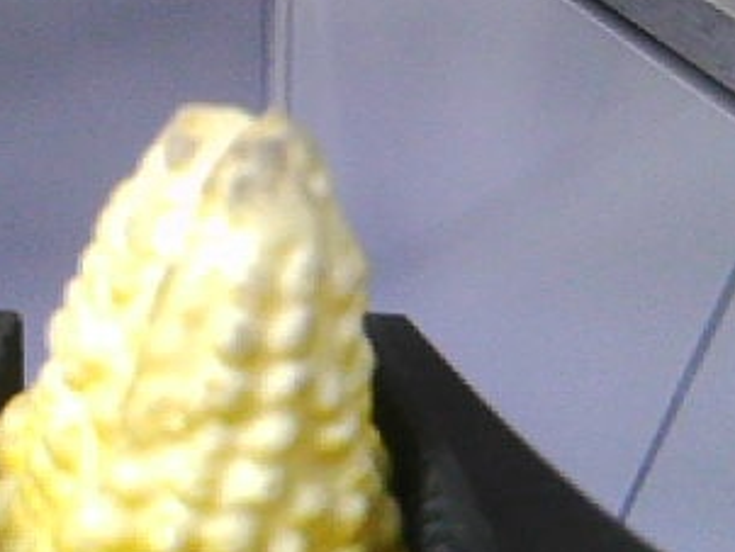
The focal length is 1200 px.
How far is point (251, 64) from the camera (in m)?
1.012
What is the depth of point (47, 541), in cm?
8.5
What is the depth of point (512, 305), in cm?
89.6
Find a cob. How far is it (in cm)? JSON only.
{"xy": [203, 489], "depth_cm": 8.2}
